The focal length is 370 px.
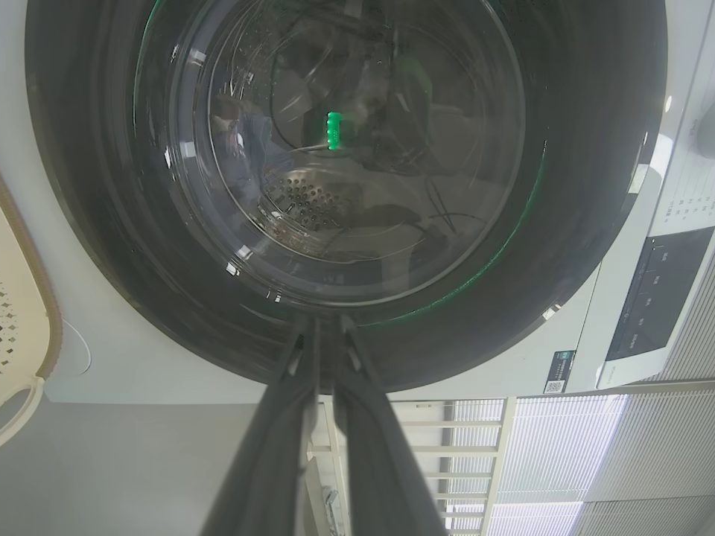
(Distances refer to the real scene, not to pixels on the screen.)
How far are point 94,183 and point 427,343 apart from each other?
348 millimetres

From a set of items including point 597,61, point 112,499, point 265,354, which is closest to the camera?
point 597,61

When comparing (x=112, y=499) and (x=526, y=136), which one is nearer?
(x=526, y=136)

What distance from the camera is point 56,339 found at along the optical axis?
36.7 cm

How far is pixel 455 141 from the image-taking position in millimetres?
352

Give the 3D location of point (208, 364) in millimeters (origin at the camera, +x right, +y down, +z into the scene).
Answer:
(-175, 114, 414)

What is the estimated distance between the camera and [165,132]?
0.330 m

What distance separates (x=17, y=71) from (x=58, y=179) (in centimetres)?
11.1

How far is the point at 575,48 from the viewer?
278mm

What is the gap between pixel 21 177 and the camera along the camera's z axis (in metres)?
0.339

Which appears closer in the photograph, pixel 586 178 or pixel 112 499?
pixel 586 178

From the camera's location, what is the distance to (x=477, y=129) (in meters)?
0.341

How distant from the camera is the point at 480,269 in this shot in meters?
0.361

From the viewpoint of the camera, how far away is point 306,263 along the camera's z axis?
40.8cm

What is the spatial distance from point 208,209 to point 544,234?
32.6 cm

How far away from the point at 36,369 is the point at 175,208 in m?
0.228

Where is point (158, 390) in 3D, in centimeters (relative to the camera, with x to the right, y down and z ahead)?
(-24.9, 15.3, 43.1)

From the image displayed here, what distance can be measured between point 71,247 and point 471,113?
42.4 centimetres

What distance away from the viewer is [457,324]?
36.7cm

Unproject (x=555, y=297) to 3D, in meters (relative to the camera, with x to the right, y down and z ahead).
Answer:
(0.183, 0.028, 0.347)

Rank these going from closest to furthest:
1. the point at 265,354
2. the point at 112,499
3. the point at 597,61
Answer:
the point at 597,61 < the point at 265,354 < the point at 112,499

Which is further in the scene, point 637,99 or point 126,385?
point 126,385

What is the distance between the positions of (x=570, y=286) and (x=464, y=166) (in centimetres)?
14.7
